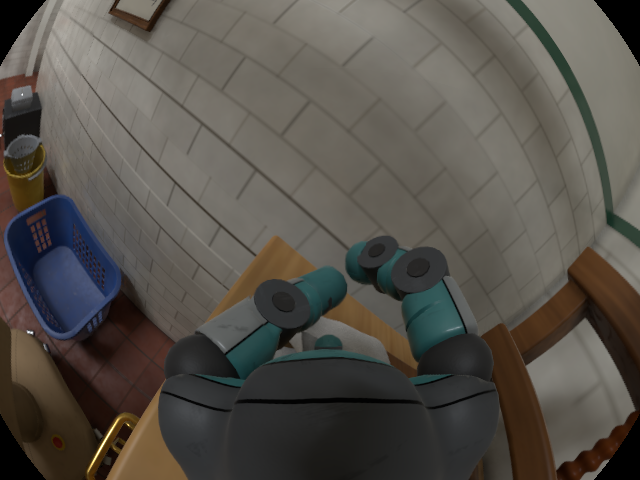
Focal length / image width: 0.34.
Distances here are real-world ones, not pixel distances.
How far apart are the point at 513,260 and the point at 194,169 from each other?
0.69 m

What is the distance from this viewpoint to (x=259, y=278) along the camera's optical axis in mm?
209

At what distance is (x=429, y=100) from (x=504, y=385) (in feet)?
1.16

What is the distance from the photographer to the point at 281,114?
0.31m

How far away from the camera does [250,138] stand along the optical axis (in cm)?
33.5

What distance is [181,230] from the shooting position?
0.46 m

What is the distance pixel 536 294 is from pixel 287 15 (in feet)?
2.66

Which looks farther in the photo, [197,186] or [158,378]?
[158,378]

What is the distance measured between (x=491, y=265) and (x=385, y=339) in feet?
0.93

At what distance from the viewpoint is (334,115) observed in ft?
0.98

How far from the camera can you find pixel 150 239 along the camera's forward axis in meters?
0.50

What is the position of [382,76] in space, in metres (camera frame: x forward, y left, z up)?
(0.256, -0.094, 0.245)

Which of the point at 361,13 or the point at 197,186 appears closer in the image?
the point at 361,13

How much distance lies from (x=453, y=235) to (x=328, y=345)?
0.32 metres

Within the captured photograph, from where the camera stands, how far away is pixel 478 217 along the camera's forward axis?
32.1 centimetres

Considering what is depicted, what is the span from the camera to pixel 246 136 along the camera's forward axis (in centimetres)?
33.4

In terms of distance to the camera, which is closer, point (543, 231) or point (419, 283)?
point (419, 283)

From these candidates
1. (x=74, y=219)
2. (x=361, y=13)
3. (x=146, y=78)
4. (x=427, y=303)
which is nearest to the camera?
(x=427, y=303)

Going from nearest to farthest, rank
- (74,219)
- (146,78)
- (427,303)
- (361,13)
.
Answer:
(427,303) < (361,13) < (146,78) < (74,219)

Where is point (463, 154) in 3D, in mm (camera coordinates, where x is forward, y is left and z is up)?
(282, -231, 138)

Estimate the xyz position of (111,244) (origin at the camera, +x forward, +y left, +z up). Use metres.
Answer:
(0.571, 0.799, -0.017)

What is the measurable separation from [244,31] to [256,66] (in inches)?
3.33

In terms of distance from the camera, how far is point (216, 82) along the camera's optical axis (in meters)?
0.29
